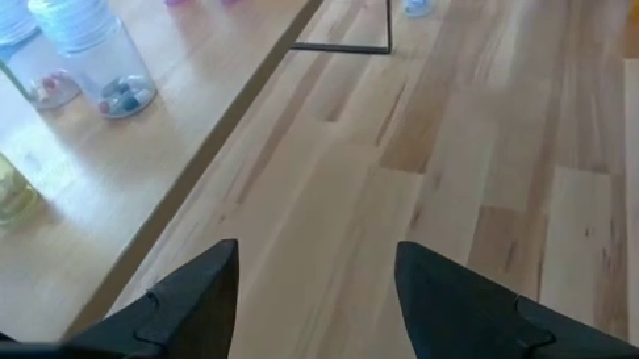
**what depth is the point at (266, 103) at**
~17.3 inches

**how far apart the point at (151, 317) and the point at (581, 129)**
~14.6 inches

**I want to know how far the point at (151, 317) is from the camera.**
~2.5 inches

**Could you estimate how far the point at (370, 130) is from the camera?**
~15.2 inches

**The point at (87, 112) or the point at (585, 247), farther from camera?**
the point at (585, 247)

